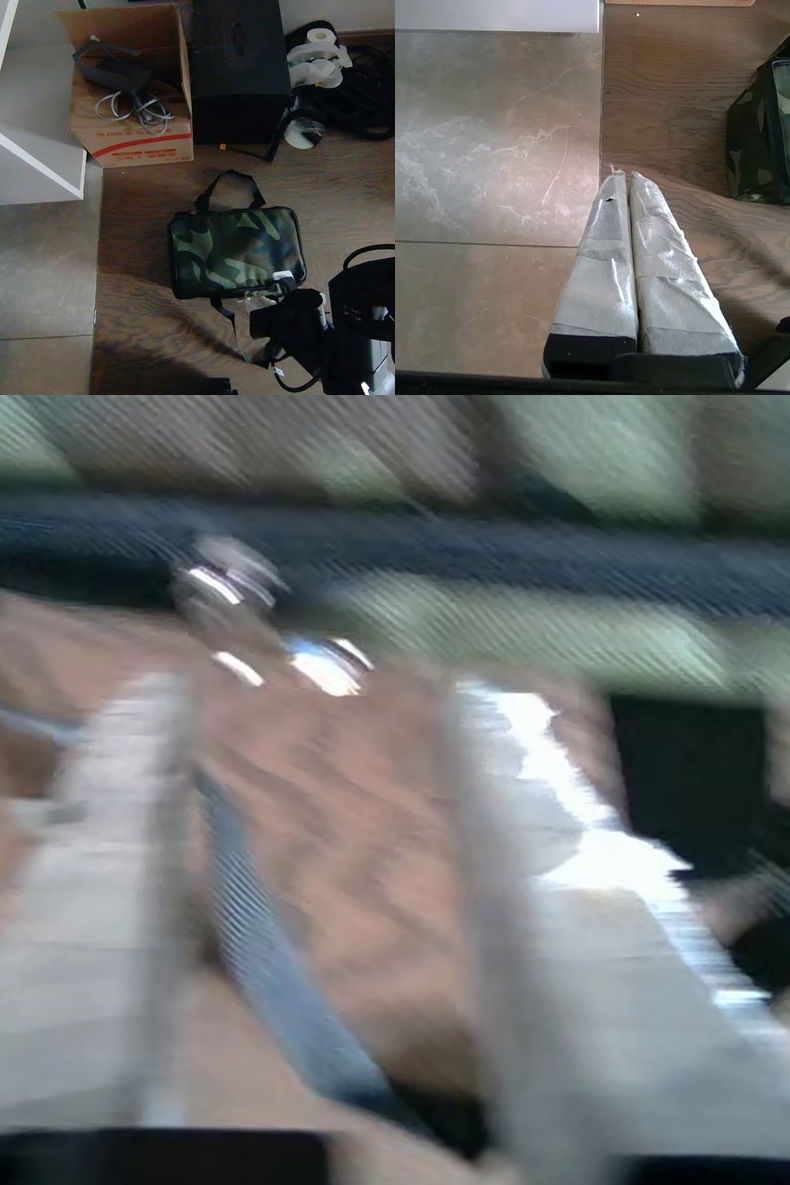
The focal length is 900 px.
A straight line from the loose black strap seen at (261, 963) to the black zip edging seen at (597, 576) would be 22.2 cm long.
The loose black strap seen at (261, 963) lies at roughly 30.8 cm from the camera.
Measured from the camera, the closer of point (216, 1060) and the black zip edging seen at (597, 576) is the black zip edging seen at (597, 576).
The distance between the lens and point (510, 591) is 12.2 cm.
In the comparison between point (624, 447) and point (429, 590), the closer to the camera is point (624, 447).
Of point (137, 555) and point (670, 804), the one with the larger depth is point (670, 804).
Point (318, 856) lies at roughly 30.8 cm from the camera.
